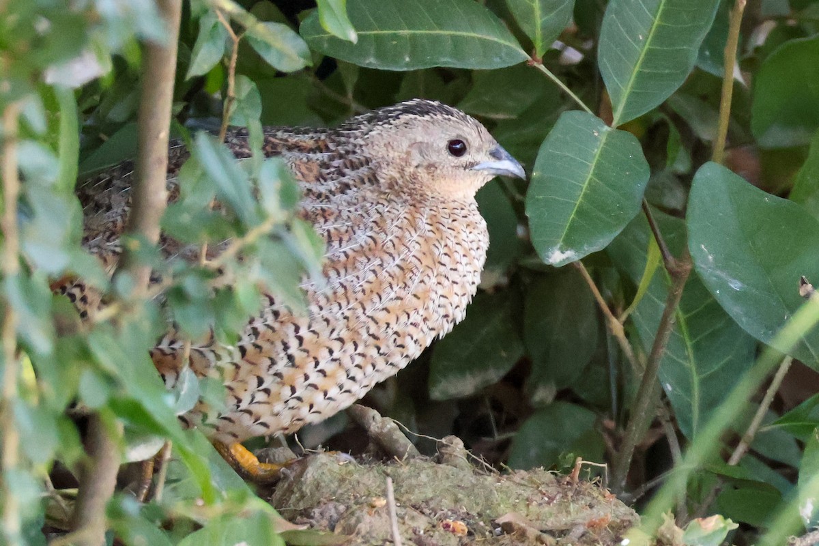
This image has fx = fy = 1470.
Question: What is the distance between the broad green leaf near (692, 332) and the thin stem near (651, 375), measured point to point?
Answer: About 24 mm apart.

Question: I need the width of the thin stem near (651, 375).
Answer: Looks like 3 mm.

